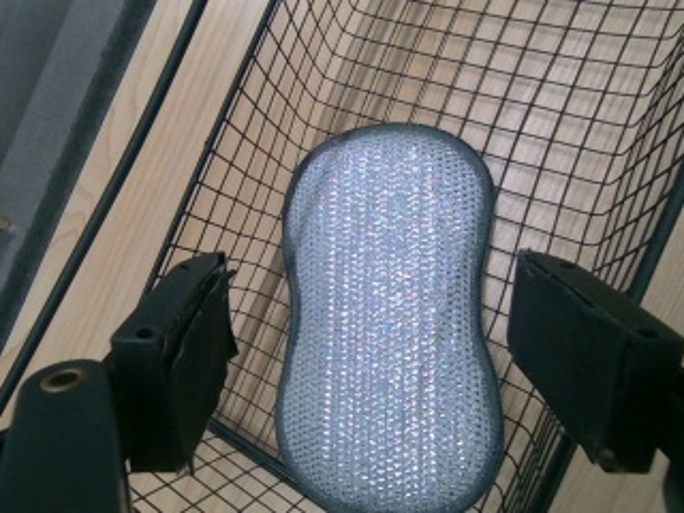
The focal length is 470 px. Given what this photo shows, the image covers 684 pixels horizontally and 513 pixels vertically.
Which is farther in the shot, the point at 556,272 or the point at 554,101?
the point at 554,101

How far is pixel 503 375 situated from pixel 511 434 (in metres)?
0.025

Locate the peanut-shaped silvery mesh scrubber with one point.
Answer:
[387,321]

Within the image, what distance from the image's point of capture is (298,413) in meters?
0.205

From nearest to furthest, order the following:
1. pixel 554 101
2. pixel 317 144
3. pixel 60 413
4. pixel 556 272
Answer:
pixel 60 413, pixel 556 272, pixel 554 101, pixel 317 144

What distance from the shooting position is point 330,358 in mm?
205

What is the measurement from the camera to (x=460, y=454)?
0.611 feet

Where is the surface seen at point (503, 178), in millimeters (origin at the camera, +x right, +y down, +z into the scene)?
(73, -36, 215)

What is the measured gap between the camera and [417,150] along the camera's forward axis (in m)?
0.210

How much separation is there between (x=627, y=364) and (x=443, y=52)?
200mm

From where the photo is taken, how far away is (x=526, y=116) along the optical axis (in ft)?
0.701

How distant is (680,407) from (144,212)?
0.281m

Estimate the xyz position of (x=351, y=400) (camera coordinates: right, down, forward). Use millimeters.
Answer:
(4, 62, 199)

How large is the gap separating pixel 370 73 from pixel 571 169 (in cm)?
11.0

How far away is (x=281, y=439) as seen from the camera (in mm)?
207

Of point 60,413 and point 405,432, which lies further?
point 405,432

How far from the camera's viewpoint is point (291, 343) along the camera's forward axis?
0.214 metres

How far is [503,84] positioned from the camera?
0.723 ft
